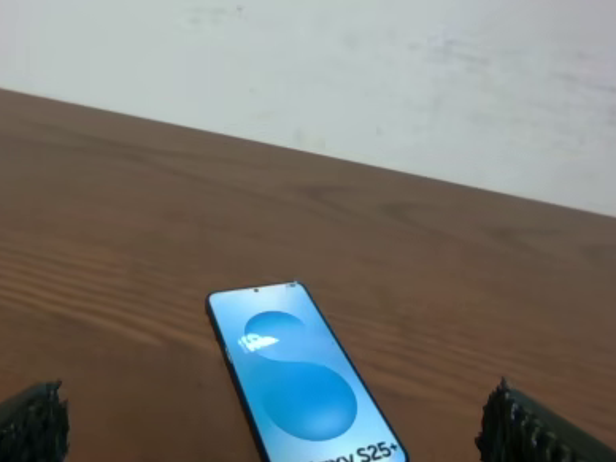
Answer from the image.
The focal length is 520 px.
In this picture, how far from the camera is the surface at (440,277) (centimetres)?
44.8 cm
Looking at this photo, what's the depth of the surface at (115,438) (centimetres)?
26.3 cm
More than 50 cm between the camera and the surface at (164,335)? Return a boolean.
false
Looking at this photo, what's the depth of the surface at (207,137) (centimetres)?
61.0 cm
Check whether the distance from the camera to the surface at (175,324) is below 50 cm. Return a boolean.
true
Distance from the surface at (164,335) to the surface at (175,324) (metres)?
0.013 m
